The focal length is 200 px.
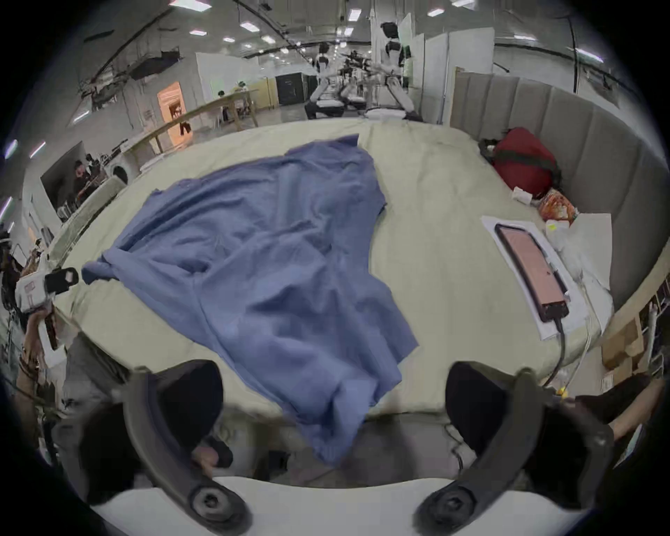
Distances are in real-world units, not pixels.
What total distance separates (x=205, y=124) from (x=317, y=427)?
304.50 inches

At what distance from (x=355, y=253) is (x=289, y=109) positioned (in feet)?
22.811

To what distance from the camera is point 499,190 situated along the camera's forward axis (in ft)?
1.057

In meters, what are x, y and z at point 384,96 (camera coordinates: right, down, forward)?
(1.074, -3.722, 3.137)

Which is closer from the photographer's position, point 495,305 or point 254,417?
point 254,417

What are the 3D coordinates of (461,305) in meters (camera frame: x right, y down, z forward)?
(0.126, 0.037, 0.170)

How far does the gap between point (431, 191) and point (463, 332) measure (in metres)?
0.248

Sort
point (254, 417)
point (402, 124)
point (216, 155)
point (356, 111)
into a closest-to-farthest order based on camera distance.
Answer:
point (254, 417), point (216, 155), point (402, 124), point (356, 111)

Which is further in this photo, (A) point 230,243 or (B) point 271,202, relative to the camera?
(B) point 271,202

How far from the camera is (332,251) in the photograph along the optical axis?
20.9 centimetres

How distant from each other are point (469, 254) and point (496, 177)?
36.6 cm

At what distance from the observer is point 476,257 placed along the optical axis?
8.13 inches

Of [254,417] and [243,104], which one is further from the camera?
[243,104]

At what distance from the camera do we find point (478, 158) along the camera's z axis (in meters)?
0.441

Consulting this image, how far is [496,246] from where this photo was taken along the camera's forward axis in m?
0.216

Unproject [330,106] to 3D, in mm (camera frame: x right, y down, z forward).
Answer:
(-72, -2790, 2686)

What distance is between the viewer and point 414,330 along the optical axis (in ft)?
0.522

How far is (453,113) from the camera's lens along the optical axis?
694 mm

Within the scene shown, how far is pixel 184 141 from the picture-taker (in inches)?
167.91

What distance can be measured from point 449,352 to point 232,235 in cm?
27.4

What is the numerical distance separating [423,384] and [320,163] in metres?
0.402

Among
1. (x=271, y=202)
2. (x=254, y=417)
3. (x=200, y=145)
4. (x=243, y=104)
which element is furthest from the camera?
(x=243, y=104)

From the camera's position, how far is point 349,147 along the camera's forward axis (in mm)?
423
